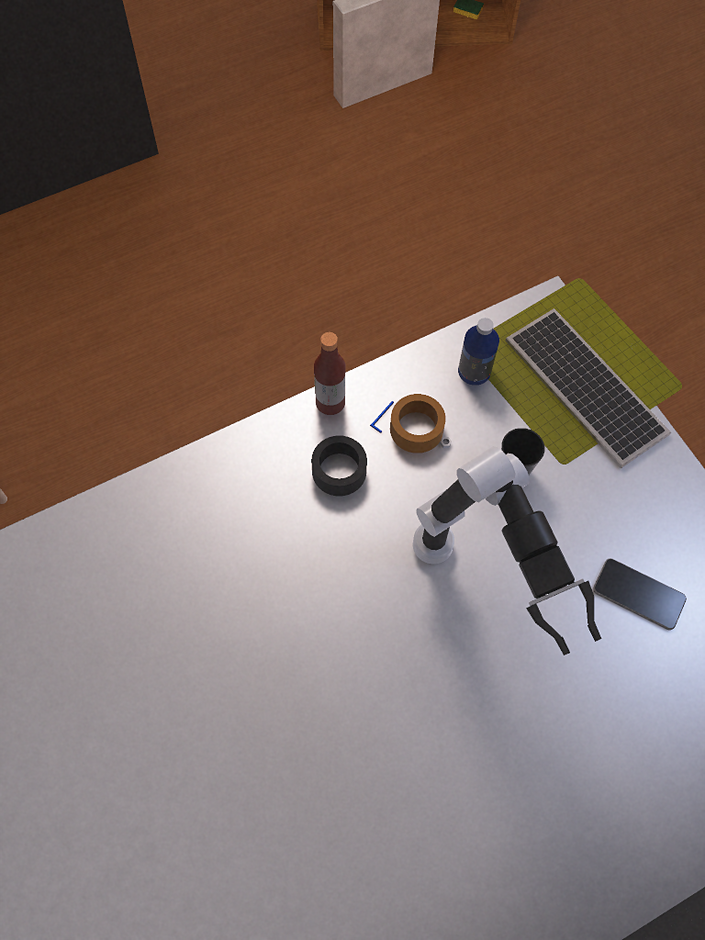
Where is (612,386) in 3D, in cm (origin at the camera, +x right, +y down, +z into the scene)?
(52.4, -16.7, 196.2)

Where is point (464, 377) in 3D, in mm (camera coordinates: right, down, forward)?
(227, -186, 1970)

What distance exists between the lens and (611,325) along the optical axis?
204.6 centimetres

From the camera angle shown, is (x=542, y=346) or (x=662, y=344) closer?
(x=542, y=346)

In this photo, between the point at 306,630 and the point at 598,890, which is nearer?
the point at 598,890

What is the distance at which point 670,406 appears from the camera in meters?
2.956

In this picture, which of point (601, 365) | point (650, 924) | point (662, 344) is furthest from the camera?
point (662, 344)

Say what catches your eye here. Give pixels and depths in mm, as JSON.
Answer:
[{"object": "keyboard", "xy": [587, 387], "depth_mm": 1961}]

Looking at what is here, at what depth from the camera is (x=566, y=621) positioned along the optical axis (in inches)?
69.78

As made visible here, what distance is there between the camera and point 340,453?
6.266ft

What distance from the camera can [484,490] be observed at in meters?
1.386

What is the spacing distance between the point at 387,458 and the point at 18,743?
0.841 m

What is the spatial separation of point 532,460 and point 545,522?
0.403 metres

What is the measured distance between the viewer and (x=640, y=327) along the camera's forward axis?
121.12 inches

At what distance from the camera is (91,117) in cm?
308.9

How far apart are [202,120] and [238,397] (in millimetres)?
1129

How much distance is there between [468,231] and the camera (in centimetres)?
323.0

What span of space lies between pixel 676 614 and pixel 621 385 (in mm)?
477
